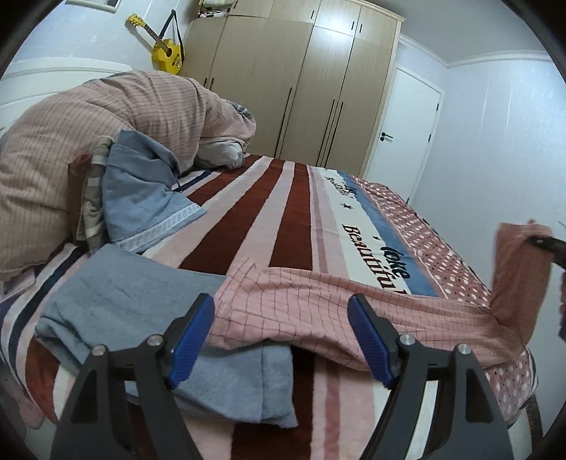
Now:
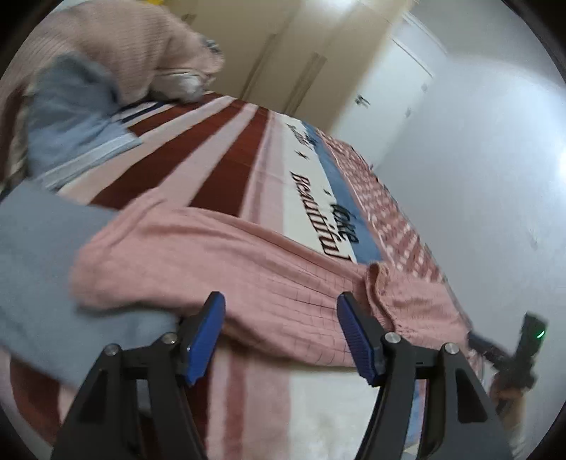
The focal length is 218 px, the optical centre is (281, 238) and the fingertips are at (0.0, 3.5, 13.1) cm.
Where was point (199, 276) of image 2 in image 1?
[299, 317]
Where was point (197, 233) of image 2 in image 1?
[287, 287]
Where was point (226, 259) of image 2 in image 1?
[313, 305]
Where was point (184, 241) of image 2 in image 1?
[279, 293]
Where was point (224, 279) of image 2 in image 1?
[317, 318]
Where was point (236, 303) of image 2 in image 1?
[330, 333]
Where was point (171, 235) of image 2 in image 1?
[268, 290]
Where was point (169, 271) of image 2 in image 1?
[278, 317]
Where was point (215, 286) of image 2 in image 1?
[314, 323]
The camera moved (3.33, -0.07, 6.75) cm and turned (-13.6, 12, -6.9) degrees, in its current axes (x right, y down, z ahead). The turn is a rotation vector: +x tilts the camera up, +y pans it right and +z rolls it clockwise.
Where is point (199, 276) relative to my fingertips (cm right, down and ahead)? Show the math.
Match in image 1: (299, 317)
Lens distortion: too large to triangulate
Depth by eye ≈ 17.0 cm
Right of the camera ≈ -6.8 cm
Down from the camera ≈ 3.1 cm
From the fingertips = (right, down, depth) − fingertips = (-6.8, 3.1, 17.0) − (0.0, 3.5, 13.1) = (-6.8, -0.4, 3.9) cm
Between the fingers? no
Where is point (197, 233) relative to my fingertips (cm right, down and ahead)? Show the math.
Match in image 1: (287, 287)
Lens distortion: too large to triangulate
Depth by eye ≈ 22.3 cm
Right of the camera ≈ -9.1 cm
Down from the camera ≈ -0.5 cm
From the fingertips = (right, down, depth) − fingertips = (-9.1, -0.5, 22.3) − (0.0, 3.5, 13.1) = (-9.1, -4.0, 9.2) cm
Between the fingers? no
